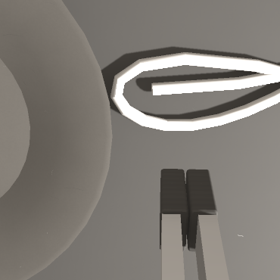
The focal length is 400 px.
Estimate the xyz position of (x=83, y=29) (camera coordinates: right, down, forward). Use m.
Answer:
(-0.026, -0.050, 0.182)

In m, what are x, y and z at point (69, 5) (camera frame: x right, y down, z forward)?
(-0.031, -0.060, 0.178)

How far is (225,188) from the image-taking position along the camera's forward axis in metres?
0.21

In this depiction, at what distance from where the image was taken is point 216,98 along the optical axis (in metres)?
0.20

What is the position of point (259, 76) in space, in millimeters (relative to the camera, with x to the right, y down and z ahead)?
(58, -31, 190)

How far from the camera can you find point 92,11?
0.591 ft

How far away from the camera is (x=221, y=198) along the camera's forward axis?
0.703ft

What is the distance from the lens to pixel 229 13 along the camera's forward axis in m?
0.18

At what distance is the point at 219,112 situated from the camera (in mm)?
199

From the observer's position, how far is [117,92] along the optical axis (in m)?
0.19

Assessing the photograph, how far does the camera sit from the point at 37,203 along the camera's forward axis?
195 millimetres

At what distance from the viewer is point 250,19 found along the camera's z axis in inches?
7.34
